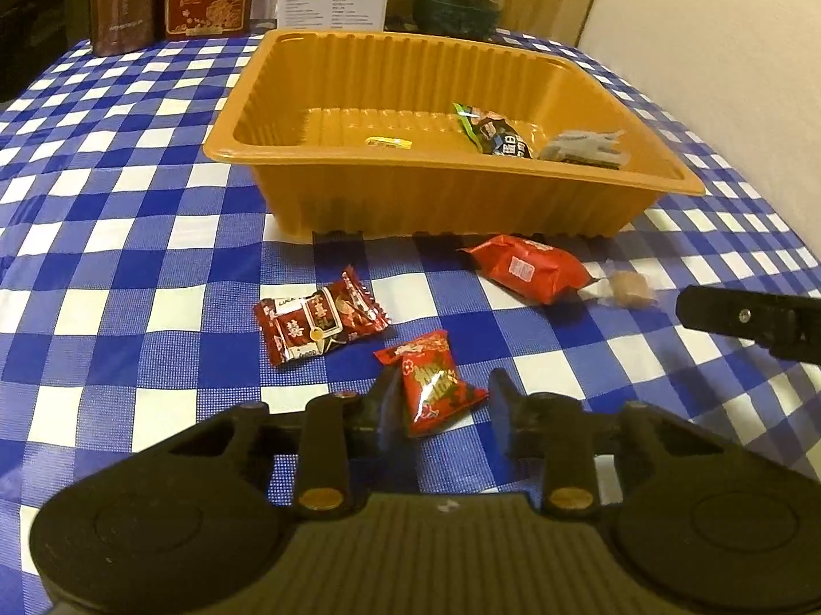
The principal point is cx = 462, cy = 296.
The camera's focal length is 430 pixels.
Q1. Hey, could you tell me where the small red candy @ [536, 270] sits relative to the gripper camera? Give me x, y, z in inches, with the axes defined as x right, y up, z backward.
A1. [1.7, 0.0, -7.9]

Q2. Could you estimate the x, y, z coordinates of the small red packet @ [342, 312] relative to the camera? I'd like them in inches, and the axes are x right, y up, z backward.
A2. [-1.7, -0.7, -6.9]

